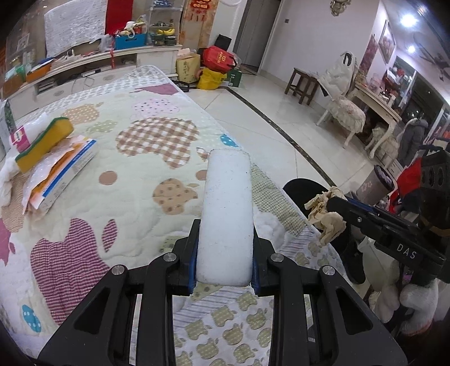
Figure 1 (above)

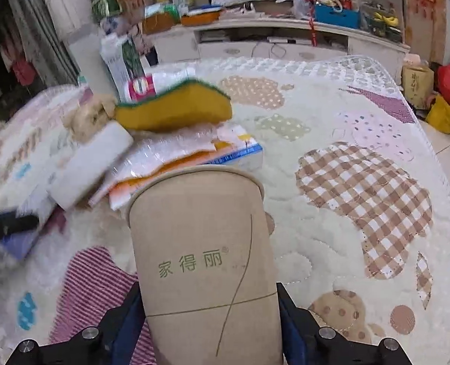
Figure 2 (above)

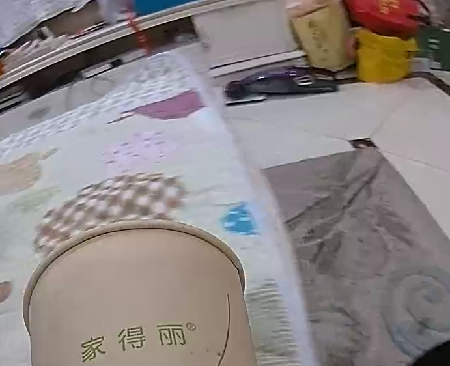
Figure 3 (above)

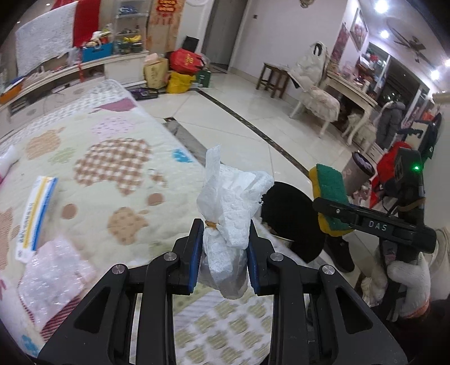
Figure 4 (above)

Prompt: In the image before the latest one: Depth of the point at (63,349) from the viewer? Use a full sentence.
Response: The distance between the camera and the point at (63,349) comes out to 8.3 cm.

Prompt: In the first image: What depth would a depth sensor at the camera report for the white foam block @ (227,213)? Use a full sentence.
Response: In camera coordinates, the white foam block @ (227,213) has a depth of 9.1 cm.

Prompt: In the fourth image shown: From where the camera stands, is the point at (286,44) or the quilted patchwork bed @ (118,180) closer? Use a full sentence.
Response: When the point at (286,44) and the quilted patchwork bed @ (118,180) are compared by distance to the camera, the closer is the quilted patchwork bed @ (118,180).

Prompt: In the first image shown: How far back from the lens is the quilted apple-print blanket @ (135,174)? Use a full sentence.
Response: The estimated depth of the quilted apple-print blanket @ (135,174) from the camera is 19.7 cm.

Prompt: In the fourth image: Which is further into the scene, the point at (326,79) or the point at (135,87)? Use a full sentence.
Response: Between the point at (326,79) and the point at (135,87), the greater distance from the camera belongs to the point at (326,79).

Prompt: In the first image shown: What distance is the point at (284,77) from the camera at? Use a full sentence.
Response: The z-distance from the camera to the point at (284,77) is 249.7 cm.

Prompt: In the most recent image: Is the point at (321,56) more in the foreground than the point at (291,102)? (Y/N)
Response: Y.

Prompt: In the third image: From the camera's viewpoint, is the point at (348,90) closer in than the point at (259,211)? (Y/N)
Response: N.

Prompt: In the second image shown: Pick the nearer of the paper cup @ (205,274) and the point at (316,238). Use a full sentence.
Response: Of the paper cup @ (205,274) and the point at (316,238), the shallower in depth is the paper cup @ (205,274).

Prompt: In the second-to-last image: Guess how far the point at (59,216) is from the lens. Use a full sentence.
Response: The distance between the camera and the point at (59,216) comes out to 33.2 cm.

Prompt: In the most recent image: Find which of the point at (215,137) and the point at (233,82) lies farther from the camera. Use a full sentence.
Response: Of the point at (215,137) and the point at (233,82), the more distant from the viewpoint is the point at (233,82).

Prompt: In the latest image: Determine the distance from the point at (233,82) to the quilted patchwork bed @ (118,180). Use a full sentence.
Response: In the real scene, the point at (233,82) and the quilted patchwork bed @ (118,180) are separated by 276.9 cm, point to point.

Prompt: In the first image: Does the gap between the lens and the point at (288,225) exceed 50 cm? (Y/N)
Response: N.

